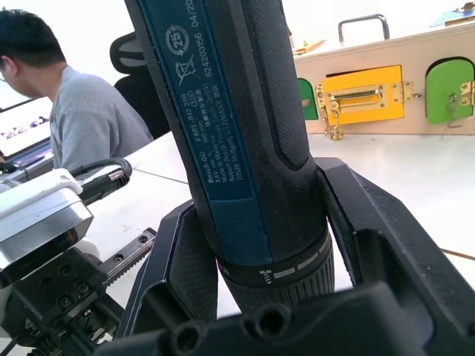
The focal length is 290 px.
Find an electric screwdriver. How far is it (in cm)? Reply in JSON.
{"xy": [220, 53], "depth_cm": 5.8}
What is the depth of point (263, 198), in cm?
6.8
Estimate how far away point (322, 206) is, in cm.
7.9
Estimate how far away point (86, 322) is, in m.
0.15
